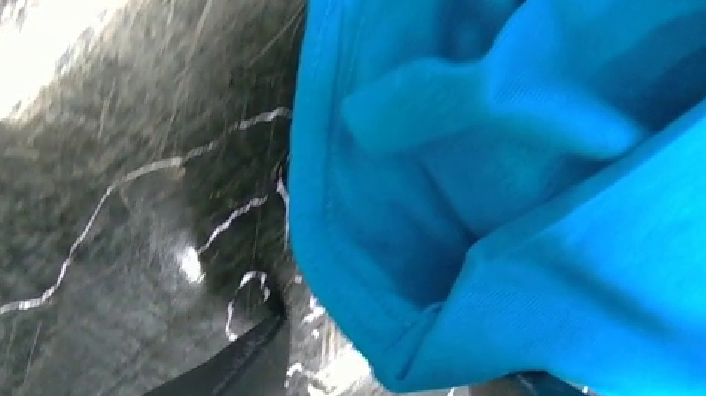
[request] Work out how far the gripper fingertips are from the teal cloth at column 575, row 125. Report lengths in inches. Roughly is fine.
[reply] 3 in
